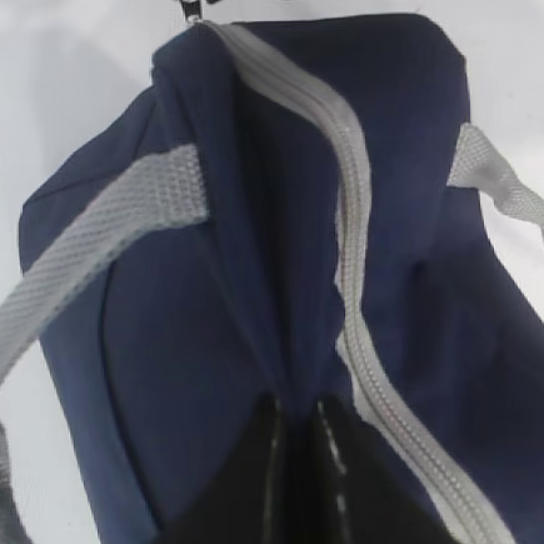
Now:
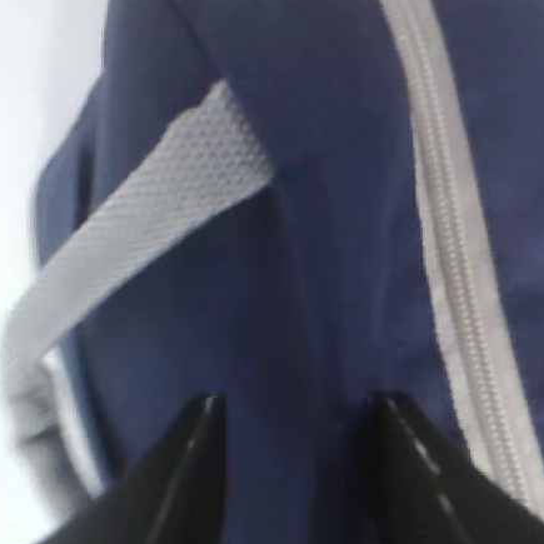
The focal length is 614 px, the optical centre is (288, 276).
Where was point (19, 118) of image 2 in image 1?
[15, 141]
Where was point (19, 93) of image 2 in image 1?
[15, 123]
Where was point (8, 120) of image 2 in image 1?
[6, 142]
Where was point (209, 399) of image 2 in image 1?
on the gripper
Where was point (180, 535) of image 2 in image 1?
on the gripper
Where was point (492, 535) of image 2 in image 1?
on the gripper
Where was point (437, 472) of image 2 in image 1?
on the gripper
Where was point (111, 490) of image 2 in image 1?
on the gripper
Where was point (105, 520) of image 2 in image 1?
on the gripper
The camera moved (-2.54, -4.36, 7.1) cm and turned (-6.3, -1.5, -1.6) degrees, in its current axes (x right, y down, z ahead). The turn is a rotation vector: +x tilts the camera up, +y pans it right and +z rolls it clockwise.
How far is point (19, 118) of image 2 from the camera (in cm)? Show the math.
Match in image 1: (15, 141)
Lens distortion: small
Without the rotation = (15, 141) rotated by (6.3, 1.5, 1.6) degrees = (31, 63)
Parallax in y = 63 - 118 = -55 px
Pixels from centre = 63 - 276 = -213 px
Depth = (focal length · move down - pixels from centre · move ahead) / parallax = (614 · (-4.36) - (-213) · 7.1) / (-55) = (-2677.04 - (-1512.3)) / (-55) = -1164.74 / (-55) = 21.2 cm
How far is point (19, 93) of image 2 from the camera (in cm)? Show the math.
Match in image 1: (15, 123)
Lens distortion: small
Without the rotation = (15, 123) rotated by (6.3, 1.5, 1.6) degrees = (30, 44)
Parallax in y = 44 - 93 = -49 px
Pixels from centre = 44 - 276 = -232 px
Depth = (focal length · move down - pixels from centre · move ahead) / parallax = (614 · (-4.36) - (-232) · 7.1) / (-49) = (-2677.04 - (-1647.2)) / (-49) = -1029.84 / (-49) = 21.0 cm
